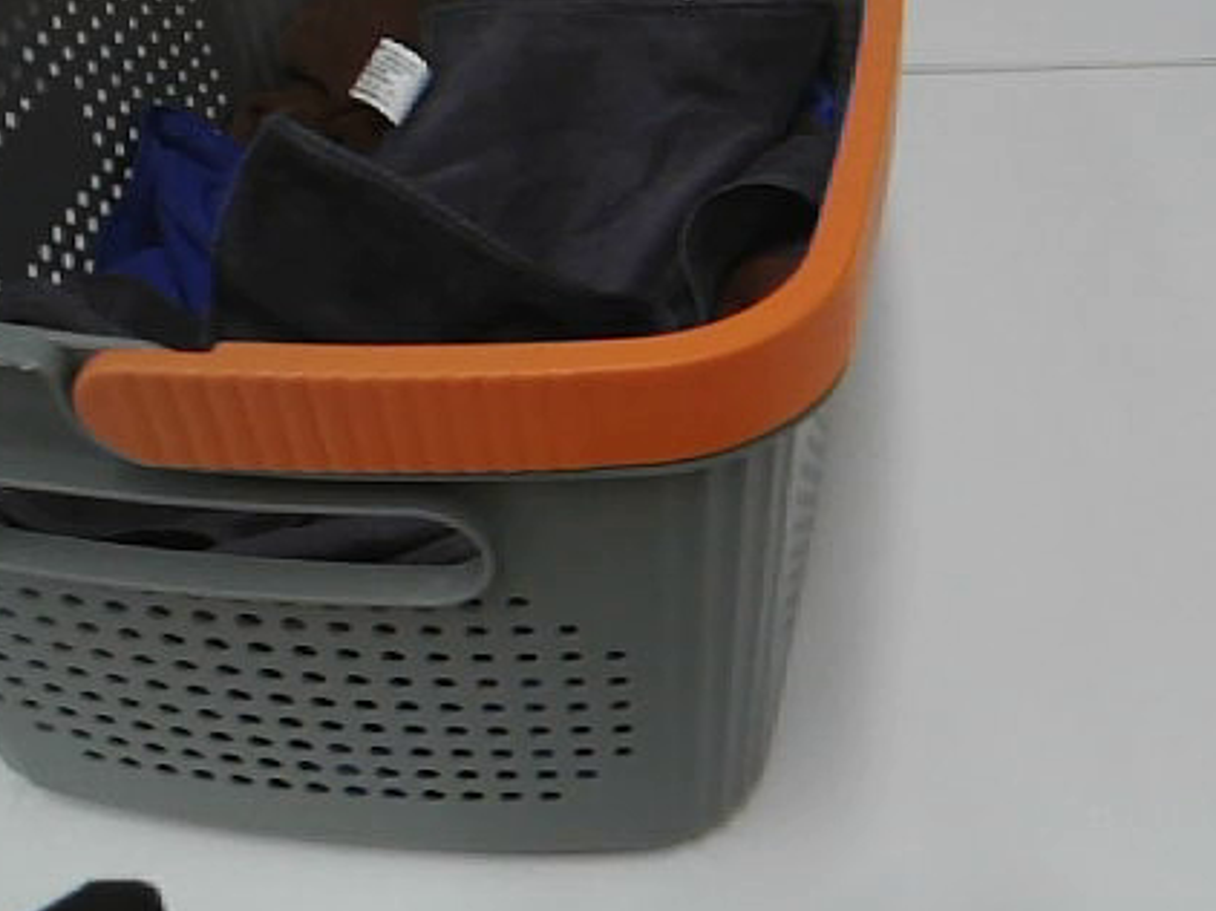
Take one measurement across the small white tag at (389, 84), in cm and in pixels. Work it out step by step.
Actual span ≈ 2.6 cm
Edges: (373, 109), (411, 51)
Span in the image = √((411 − 373)² + (109 − 51)²) = 69 px
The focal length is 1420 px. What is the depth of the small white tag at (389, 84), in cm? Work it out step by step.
Distance = focal length × actual span ÷ span in the image = 1420 × 2.6 ÷ 69 = 53.5 cm
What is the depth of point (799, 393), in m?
0.276
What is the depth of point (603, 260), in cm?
49.6
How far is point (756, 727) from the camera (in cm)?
39.3
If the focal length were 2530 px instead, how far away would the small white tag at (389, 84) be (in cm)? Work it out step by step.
Distance = focal length × actual span ÷ span in the image = 2530 × 2.6 ÷ 69 = 95.3 cm
